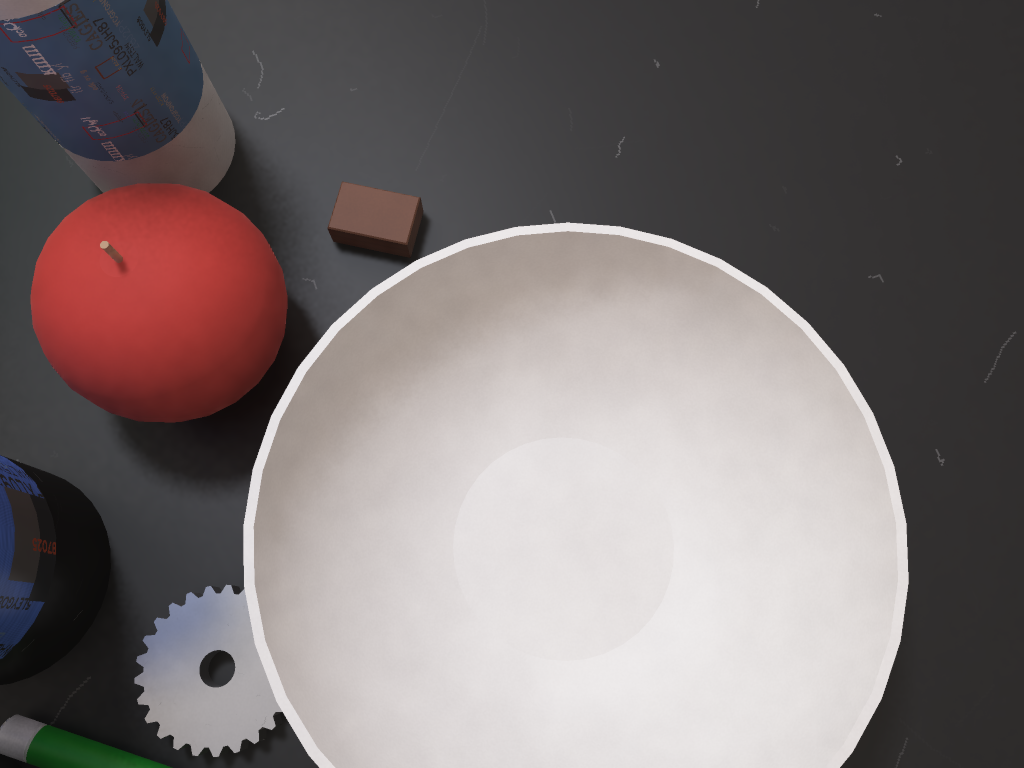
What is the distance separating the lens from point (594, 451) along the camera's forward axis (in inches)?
12.82

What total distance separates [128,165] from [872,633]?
0.961 feet

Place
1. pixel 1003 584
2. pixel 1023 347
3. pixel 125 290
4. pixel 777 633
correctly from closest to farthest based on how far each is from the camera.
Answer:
1. pixel 125 290
2. pixel 777 633
3. pixel 1003 584
4. pixel 1023 347

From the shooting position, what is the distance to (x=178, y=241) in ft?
0.898

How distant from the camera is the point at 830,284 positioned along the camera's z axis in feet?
1.143

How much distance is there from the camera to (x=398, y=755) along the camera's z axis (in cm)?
26.7

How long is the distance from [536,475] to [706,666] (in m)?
0.087

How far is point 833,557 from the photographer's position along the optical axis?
28.3 centimetres

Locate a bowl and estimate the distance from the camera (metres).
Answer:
(574, 519), 0.319 metres

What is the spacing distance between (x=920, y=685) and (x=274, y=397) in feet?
0.827

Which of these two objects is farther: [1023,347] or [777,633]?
[1023,347]

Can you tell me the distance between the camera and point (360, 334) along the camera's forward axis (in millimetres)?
285

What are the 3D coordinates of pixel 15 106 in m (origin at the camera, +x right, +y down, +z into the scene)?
(-0.206, -0.115, 0.369)

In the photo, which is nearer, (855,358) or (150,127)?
(150,127)

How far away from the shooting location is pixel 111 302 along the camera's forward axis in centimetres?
26.7

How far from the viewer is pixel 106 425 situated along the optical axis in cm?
33.2

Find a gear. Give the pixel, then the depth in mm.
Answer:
[189,680], 298 mm

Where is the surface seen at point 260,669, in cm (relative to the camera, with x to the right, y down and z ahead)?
(-8.4, 9.6, 29.9)

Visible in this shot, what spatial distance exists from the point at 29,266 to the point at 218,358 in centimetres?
12.4
